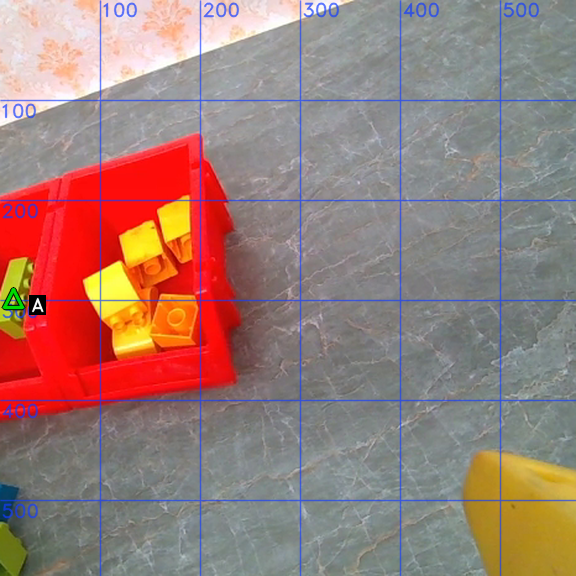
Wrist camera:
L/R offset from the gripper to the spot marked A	left by 0.174m
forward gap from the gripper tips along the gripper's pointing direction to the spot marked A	0.290m
